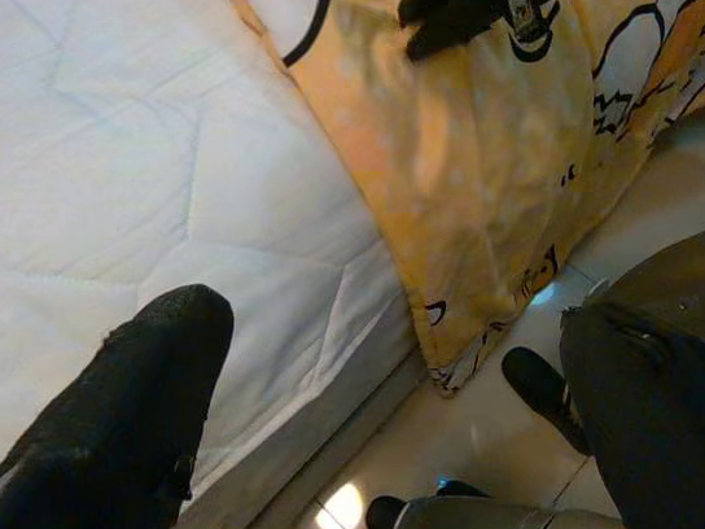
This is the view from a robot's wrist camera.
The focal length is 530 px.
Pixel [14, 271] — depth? Roughly 0.269 m.
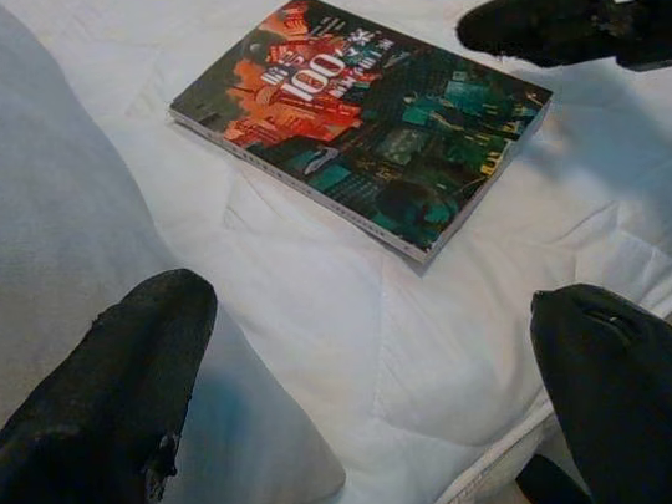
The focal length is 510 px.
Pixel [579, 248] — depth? Roughly 0.301 m.
